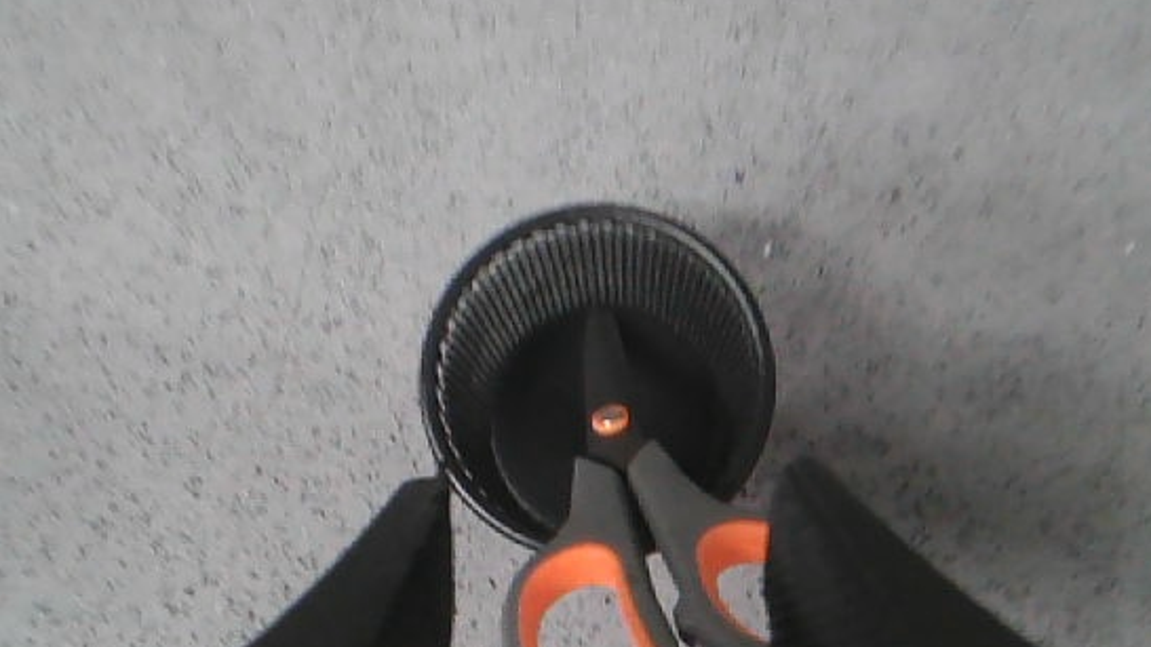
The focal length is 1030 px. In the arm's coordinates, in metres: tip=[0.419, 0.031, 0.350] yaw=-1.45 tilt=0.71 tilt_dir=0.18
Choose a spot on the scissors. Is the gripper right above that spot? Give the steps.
Scissors: pixel (705, 538)
Going straight down, the gripper lands at: (642, 592)
Offset right in the image ≈ 0.014 m
Offset up in the image ≈ 0.011 m
Image right, in the arm's axes = (cos(yaw), sin(yaw)) = (cos(-1.45), sin(-1.45)) = (0.121, -0.993)
Image up, in the arm's axes = (-sin(yaw), cos(yaw)) = (0.993, 0.121)
Move = offset right · image right + offset up · image up = 0.014 · (0.121, -0.993) + 0.011 · (0.993, 0.121) = (0.013, -0.013) m
Goal = tip + move = (0.419, 0.031) + (0.013, -0.013) = (0.432, 0.018) m
Distance to move = √(0.013² + (-0.013)²) = 0.018 m
Lined up (within 0.02 m)? 0.018 < 0.02, so yes
